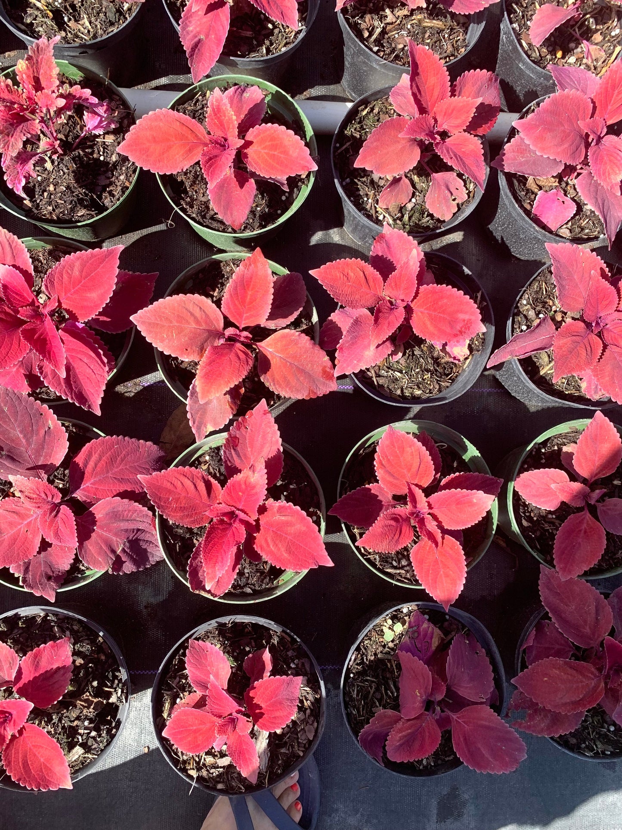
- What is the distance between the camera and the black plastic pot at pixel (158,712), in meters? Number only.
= 0.729
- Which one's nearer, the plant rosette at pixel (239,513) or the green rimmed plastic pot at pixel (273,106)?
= plant rosette
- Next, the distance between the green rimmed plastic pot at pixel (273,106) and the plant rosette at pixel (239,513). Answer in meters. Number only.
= 0.424
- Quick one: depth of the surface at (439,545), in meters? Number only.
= 0.650
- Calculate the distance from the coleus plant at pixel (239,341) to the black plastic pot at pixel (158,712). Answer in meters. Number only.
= 0.368
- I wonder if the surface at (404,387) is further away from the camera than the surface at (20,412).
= yes
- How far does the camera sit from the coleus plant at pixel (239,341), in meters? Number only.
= 0.660
